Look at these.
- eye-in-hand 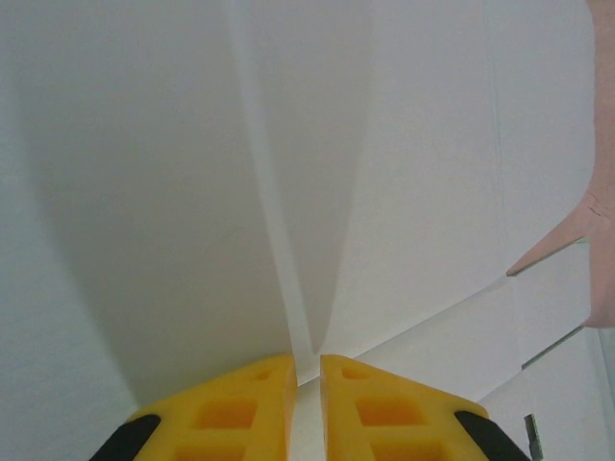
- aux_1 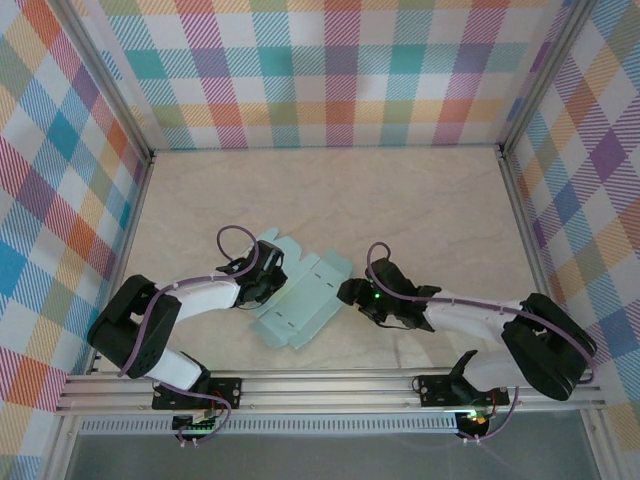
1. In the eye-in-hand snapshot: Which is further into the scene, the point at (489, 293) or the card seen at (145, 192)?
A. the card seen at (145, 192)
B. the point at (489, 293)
B
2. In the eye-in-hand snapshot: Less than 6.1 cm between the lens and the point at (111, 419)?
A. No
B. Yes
A
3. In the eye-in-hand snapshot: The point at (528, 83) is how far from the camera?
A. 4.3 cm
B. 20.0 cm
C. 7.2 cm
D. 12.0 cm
D
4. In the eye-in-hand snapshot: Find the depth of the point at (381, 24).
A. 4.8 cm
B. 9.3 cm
B
